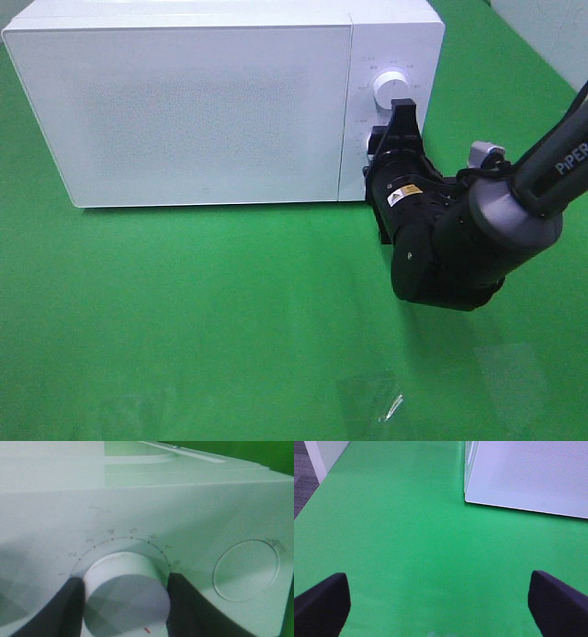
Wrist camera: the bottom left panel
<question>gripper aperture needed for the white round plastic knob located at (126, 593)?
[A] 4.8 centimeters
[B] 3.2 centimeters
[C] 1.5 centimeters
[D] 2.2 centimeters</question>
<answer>[B]</answer>
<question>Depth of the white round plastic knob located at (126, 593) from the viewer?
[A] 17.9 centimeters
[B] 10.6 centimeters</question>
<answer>[B]</answer>
